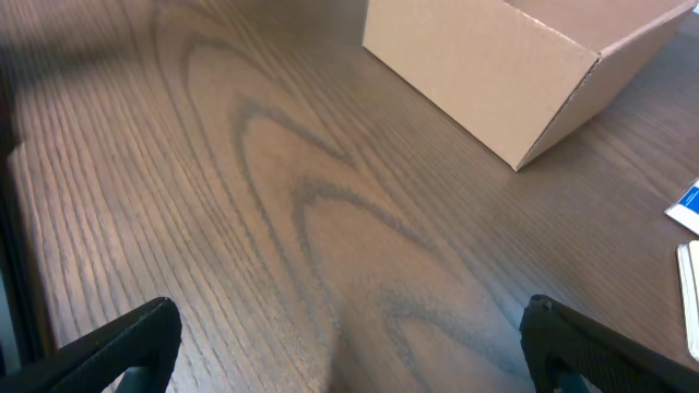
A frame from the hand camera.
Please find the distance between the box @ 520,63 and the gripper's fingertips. 8.2 in
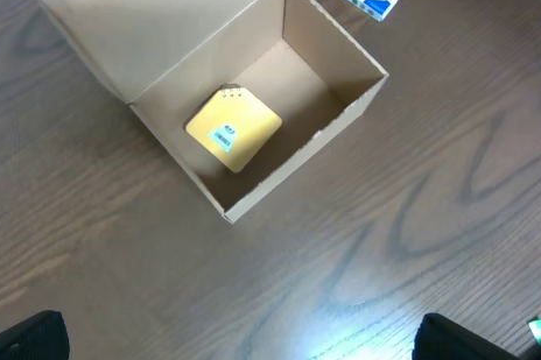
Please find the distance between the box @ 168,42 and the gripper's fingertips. 12.5 in
